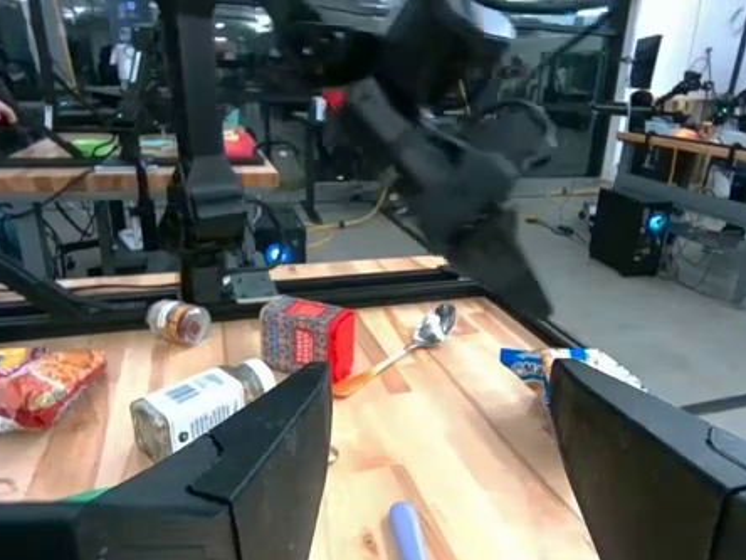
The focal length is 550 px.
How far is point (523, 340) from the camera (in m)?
0.630
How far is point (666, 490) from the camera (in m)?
0.068
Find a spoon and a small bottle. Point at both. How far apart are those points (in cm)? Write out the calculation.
Spoon: at (439, 320), depth ≈ 61.4 cm
Small bottle: at (185, 409), depth ≈ 40.8 cm
Offset in the image plane ≈ 21.2 cm
Depth offset = 61.4 - 40.8 = 20.6 cm
Straight-line distance = √(offset in the image plane² + depth offset²) = √(21.2² + 20.6²) = 29.6 cm
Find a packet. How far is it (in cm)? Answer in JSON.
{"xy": [9, 392], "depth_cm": 41.4}
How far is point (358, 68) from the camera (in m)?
0.378
